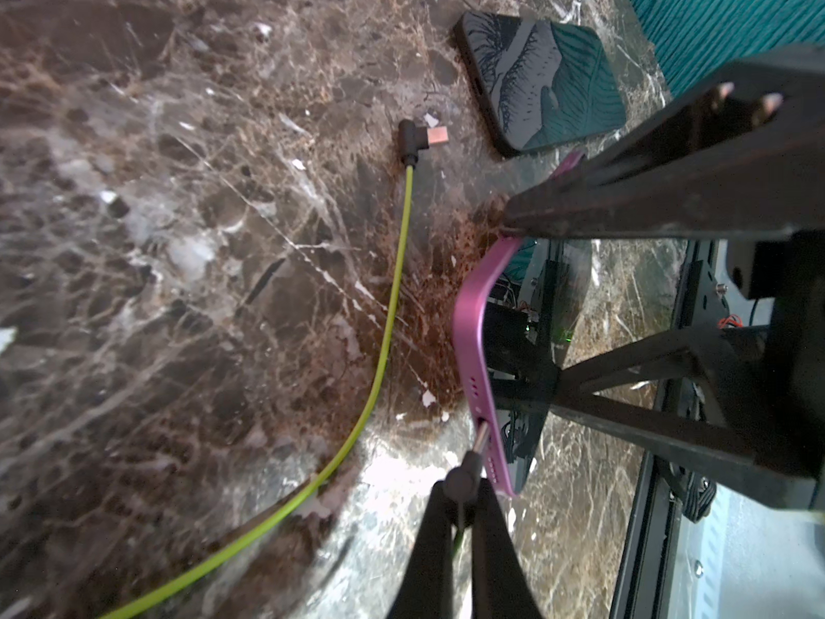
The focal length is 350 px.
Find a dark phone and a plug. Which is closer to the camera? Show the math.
Dark phone: at (544, 86), depth ≈ 21.0 cm
Plug: at (417, 138), depth ≈ 14.2 cm
Comparison: 14.2 < 21.0
Closer: plug
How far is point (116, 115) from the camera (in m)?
0.09
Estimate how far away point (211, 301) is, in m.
0.10
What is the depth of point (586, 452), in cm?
19.2
